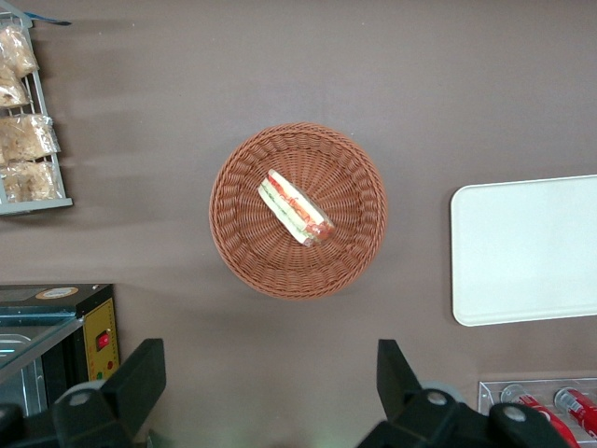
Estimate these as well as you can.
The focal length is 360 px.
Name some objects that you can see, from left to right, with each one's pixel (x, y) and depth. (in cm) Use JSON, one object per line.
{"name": "plastic bread bag", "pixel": [12, 181], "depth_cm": 54.9}
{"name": "plastic bread bag", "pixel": [30, 136], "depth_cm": 55.3}
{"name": "plastic bread bag", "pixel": [38, 181], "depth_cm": 56.9}
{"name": "black yellow toaster machine", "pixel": [54, 339], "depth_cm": 50.1}
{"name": "plastic bread bag", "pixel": [303, 219], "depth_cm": 54.9}
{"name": "brown wicker basket", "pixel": [329, 167], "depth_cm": 60.5}
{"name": "red soda can", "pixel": [513, 393], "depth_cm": 68.1}
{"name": "white rectangular tray", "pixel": [523, 250], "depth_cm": 64.5}
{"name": "clear plastic tray", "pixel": [544, 391], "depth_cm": 68.6}

